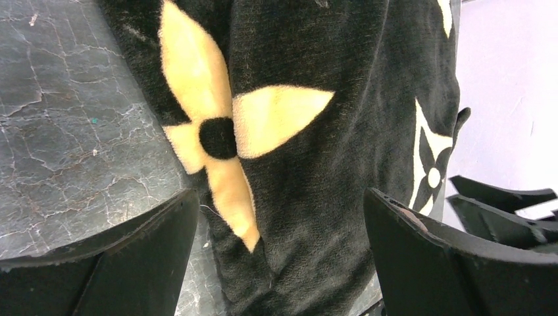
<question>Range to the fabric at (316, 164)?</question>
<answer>0.19 m</answer>
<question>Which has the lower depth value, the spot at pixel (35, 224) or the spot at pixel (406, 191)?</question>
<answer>the spot at pixel (35, 224)</answer>
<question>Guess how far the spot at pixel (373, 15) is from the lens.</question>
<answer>0.20 m</answer>
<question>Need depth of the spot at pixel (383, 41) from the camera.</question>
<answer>0.22 m</answer>
